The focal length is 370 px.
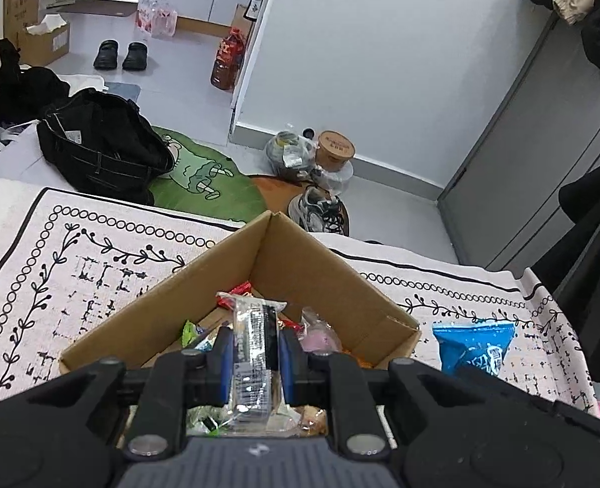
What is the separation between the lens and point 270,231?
12.15 inches

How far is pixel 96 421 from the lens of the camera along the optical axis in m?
0.064

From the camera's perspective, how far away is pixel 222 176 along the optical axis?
3.823 feet

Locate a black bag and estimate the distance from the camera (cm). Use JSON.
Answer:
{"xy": [101, 149], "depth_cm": 81.8}

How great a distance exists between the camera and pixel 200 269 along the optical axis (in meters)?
0.250

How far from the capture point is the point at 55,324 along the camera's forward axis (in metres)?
0.258

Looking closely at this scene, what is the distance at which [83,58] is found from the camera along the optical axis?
1425 millimetres

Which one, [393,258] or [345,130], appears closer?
[393,258]

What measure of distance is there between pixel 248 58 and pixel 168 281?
1246mm

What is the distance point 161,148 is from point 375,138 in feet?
2.583

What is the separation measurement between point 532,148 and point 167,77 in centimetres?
152.6

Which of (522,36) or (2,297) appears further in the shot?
(522,36)

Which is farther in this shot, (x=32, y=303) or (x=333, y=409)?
(x=32, y=303)

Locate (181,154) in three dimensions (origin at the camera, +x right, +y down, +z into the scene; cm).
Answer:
(-39.1, -29.9, 117.1)

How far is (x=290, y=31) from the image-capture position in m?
1.069

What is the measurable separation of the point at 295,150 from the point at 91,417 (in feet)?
3.859

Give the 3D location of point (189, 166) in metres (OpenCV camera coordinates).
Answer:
(-0.351, -0.250, 1.142)

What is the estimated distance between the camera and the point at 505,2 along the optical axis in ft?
3.037

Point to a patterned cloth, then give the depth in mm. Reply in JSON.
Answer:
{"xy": [61, 274], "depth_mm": 292}

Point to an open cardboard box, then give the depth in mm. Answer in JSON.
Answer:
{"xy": [311, 274], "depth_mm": 303}

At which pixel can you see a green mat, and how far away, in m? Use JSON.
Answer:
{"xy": [206, 179], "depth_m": 1.130}
